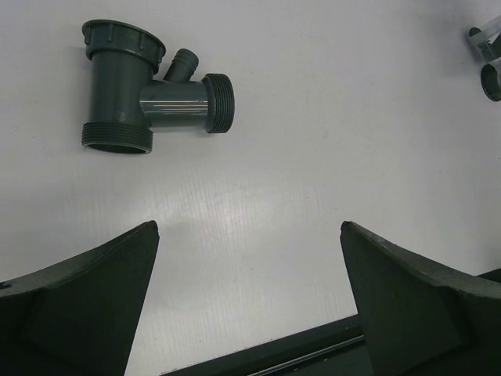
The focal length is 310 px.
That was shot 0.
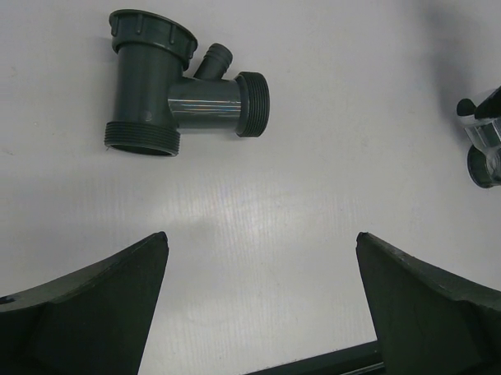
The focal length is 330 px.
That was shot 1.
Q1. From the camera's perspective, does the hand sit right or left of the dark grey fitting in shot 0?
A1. right

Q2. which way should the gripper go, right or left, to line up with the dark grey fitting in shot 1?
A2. left

